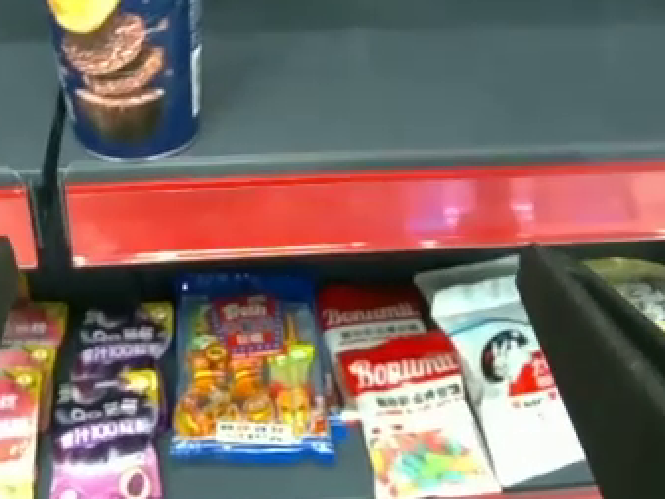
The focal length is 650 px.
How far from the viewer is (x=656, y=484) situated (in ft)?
0.304

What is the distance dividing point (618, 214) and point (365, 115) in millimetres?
138

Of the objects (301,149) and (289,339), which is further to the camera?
(289,339)

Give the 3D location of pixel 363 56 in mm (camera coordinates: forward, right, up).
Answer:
(401, 16, 114)

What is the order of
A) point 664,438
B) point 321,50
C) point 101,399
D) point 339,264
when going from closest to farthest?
point 664,438 → point 321,50 → point 101,399 → point 339,264

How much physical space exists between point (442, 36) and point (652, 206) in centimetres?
15.9

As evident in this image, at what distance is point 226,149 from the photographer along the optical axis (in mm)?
318

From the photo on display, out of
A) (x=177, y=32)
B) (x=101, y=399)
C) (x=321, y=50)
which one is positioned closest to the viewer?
(x=177, y=32)

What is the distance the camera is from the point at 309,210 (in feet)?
1.055

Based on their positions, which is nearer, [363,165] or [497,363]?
[363,165]

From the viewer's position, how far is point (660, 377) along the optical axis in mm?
100

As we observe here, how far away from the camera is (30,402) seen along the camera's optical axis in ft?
1.949

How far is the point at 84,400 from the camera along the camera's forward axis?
630mm

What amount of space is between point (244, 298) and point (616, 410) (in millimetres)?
639

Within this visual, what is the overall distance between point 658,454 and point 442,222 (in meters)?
0.250

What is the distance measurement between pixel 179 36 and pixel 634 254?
2.488ft

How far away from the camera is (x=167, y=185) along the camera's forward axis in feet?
0.996

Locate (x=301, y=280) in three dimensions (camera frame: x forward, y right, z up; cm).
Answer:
(76.8, -3.8, -3.7)

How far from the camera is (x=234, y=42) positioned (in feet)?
1.312

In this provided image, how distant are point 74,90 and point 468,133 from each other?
19.6 centimetres

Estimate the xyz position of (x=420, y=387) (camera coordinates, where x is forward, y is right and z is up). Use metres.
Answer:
(0.669, 0.086, -0.139)

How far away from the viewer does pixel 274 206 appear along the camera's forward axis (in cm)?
31.7
